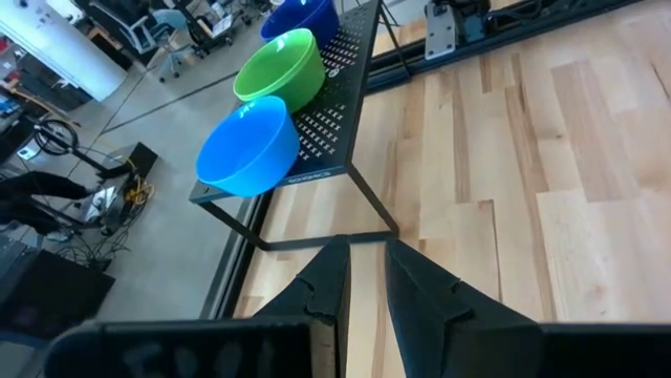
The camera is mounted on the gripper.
displacement to the black perforated metal rack at (327, 120), fingertip origin, gripper axes
No need to be exact. left by 2 cm; up by 0 cm; forward by 28 cm
displacement to the green bowl at (299, 77), fingertip origin, gripper axes
No need to be exact. left by 6 cm; up by 5 cm; forward by 31 cm
How deep is the blue mini bowl at (232, 150) relative to the fingertips, in the gripper's pointing direction? No need to be exact. 30 cm
Identify whether the blue mini bowl at (232, 150) is left or right of the gripper in the image. left
